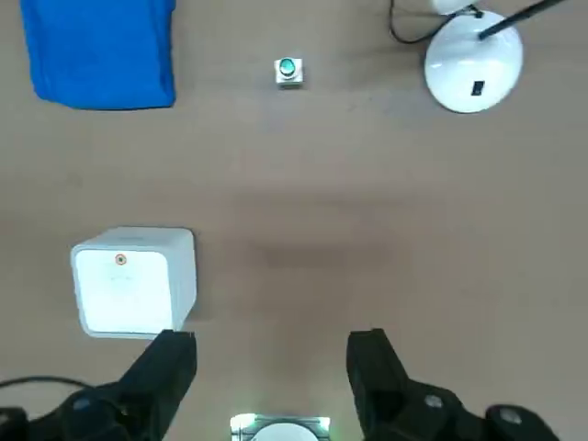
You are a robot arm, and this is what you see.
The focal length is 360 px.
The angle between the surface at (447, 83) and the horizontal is 13°.
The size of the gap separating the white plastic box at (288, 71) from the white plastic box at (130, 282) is 267 mm.
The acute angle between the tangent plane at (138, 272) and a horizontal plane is 1°.
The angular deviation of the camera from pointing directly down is 15°.
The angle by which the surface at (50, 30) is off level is 2°.
